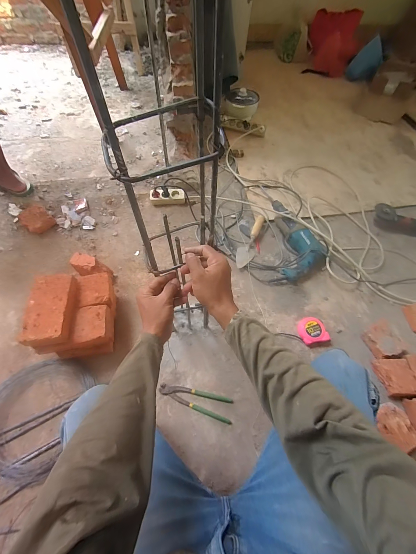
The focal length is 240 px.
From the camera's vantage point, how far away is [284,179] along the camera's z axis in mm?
1197

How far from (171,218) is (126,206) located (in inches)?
8.46

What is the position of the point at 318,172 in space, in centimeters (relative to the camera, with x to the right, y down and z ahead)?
(56.5, -53.5, 123.0)

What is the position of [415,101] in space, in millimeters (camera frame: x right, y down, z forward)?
(1212, -1026, 1400)

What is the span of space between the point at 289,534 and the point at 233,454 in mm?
299

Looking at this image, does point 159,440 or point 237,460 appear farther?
point 237,460

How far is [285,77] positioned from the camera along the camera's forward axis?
5.600 feet

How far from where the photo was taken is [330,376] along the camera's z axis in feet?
1.673

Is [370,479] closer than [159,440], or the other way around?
[370,479]

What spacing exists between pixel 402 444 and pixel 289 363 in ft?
2.004

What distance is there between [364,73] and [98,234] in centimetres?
212.2

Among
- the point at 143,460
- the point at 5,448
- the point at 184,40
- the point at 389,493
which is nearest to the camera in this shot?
the point at 389,493

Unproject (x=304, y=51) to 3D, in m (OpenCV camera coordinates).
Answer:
(0.691, -1.617, 1.700)

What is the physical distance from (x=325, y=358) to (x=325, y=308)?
40.5 cm

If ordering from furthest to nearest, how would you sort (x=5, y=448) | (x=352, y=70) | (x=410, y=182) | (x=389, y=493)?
(x=352, y=70) > (x=410, y=182) > (x=5, y=448) > (x=389, y=493)

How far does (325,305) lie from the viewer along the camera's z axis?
35.81 inches

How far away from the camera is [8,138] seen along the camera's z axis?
126.3cm

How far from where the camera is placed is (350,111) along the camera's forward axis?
1448 mm

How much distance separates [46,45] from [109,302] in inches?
93.66

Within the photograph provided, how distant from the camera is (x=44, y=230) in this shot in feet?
3.294

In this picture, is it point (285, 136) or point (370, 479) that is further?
point (285, 136)

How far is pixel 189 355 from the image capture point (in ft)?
2.636

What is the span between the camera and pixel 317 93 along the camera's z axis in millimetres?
1556
